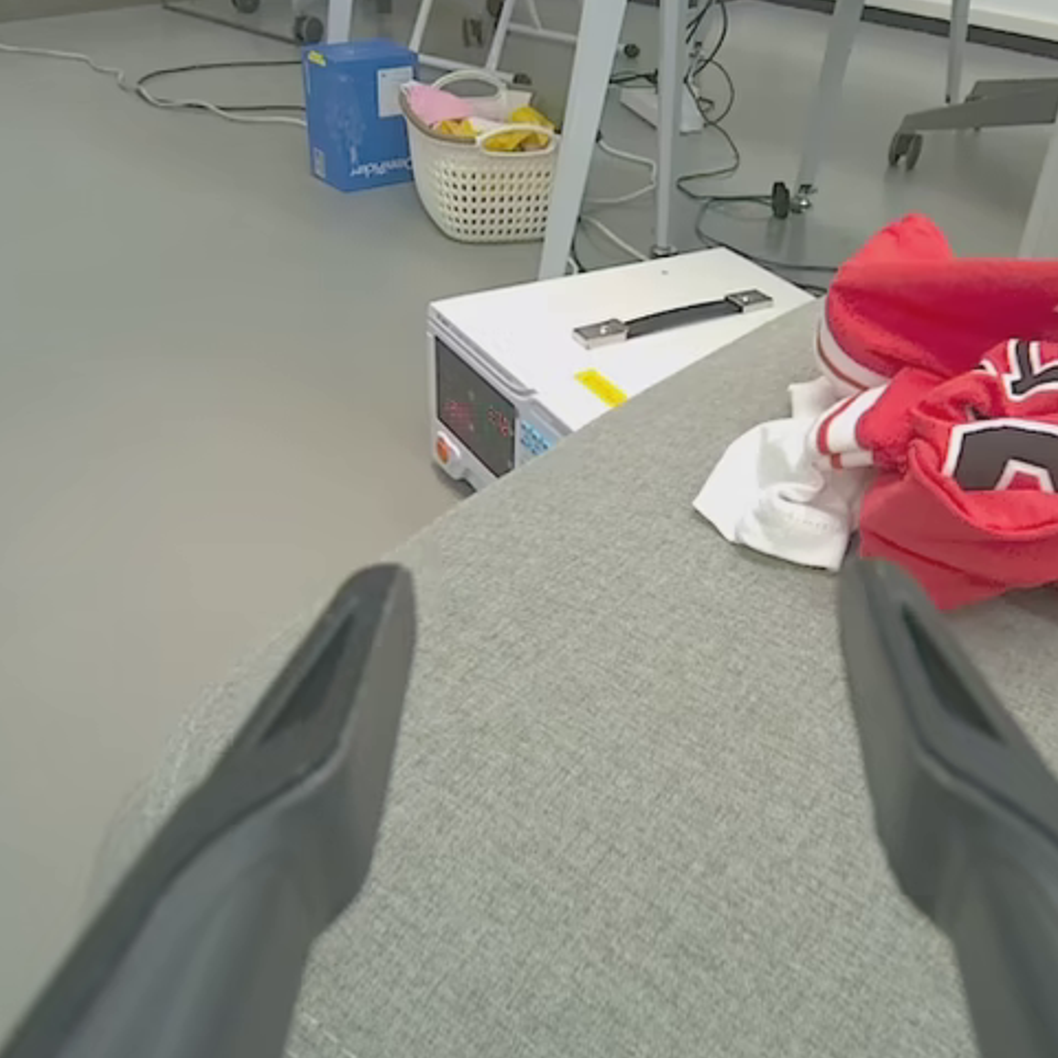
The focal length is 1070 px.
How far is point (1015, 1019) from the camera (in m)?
0.065
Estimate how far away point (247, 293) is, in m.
1.324
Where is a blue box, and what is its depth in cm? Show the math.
Position in the image: (353, 73)
Opposite edges: (358, 40), (358, 190)
Size in the image = 190 - 40 = 150 px
Actual size ~ 20.7 cm
Distance = focal length * actual size / size in the image = 1070 * 20.7 / 150 = 147.7 cm
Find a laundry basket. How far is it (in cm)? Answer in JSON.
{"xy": [480, 190], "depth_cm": 141.6}
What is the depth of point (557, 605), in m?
0.319
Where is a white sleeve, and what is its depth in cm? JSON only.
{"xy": [773, 498], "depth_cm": 32.4}
